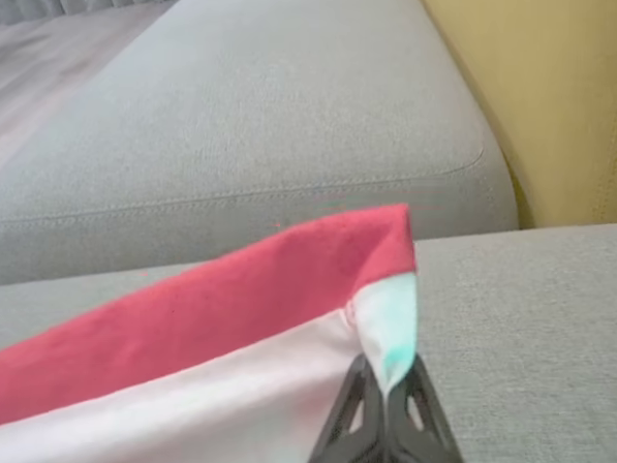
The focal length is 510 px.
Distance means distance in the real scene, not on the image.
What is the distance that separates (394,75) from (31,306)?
1.535 feet

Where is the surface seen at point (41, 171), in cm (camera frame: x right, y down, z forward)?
(-26.1, -5.6, 55.7)

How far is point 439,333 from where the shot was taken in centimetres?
23.8

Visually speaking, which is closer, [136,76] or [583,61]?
[583,61]

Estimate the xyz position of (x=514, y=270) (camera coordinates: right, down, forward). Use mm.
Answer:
(118, 21, 281)

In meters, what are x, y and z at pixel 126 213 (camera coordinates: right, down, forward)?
(-0.165, -0.014, 0.505)

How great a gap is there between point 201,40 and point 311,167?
0.444 meters

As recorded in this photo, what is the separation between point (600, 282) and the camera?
10.19 inches

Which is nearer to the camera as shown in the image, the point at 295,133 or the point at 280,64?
the point at 295,133

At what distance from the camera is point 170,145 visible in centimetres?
54.5

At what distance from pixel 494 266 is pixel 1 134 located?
1.911 metres

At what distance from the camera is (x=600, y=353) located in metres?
0.210

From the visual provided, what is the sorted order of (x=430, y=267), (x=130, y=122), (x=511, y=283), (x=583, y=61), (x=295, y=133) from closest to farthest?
(x=511, y=283), (x=430, y=267), (x=583, y=61), (x=295, y=133), (x=130, y=122)

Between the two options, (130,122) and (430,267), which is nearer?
(430,267)

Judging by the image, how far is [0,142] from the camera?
69.65 inches

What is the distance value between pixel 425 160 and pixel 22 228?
383 mm

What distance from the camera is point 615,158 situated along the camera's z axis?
0.398 metres

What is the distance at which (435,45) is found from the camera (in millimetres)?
755

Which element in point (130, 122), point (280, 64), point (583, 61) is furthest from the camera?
point (280, 64)

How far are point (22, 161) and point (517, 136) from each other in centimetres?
52.1

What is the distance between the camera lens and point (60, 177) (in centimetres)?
54.1

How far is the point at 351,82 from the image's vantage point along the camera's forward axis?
621mm

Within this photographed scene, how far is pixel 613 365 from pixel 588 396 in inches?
0.95
